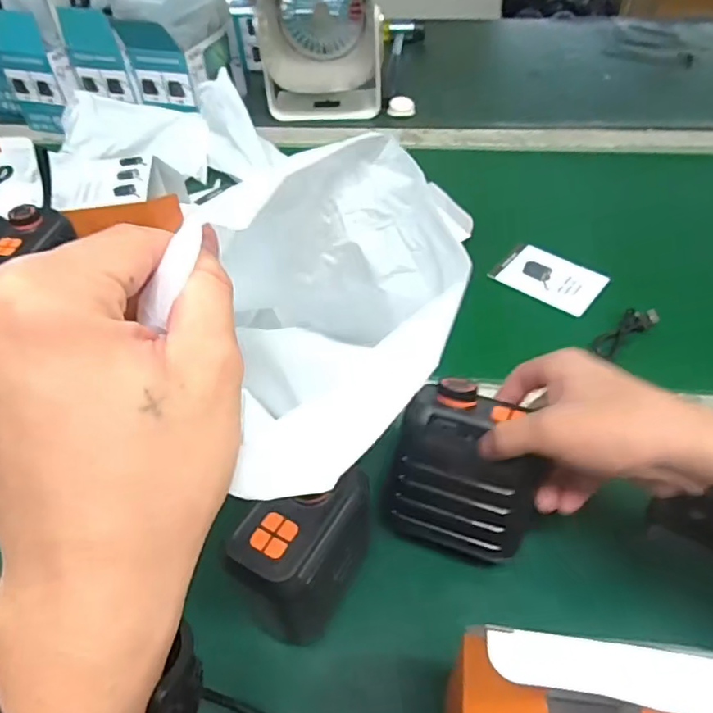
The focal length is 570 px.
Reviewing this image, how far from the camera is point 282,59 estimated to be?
0.777 meters

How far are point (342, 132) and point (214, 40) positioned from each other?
206 mm

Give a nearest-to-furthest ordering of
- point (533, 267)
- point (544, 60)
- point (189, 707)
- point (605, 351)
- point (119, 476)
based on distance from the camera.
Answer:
point (119, 476) < point (189, 707) < point (605, 351) < point (533, 267) < point (544, 60)

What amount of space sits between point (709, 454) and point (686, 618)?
6.08 inches

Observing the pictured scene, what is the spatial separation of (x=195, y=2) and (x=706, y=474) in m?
0.737

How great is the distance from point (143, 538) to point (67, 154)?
64.7 centimetres

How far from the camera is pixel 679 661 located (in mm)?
191

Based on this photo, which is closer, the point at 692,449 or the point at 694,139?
the point at 692,449

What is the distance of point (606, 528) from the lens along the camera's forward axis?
372 millimetres

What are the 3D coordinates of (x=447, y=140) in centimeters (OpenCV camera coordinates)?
(12.3, -29.1, 77.1)

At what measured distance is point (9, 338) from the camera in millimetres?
125

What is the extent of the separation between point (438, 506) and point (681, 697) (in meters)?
0.182

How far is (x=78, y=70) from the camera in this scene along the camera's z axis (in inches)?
29.99

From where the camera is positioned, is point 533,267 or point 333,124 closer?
point 533,267

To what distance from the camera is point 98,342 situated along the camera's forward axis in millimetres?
133

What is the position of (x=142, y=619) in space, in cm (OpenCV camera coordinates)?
(-5.4, 6.6, 14.4)

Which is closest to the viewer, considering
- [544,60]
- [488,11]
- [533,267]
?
[533,267]

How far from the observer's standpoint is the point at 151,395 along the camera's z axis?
0.139 metres

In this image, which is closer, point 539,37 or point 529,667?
point 529,667

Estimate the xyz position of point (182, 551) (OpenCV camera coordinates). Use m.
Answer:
(-0.046, 0.051, 0.149)

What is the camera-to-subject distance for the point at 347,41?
32.42 inches

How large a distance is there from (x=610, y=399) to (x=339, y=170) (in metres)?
0.192

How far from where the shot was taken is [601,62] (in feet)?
3.078
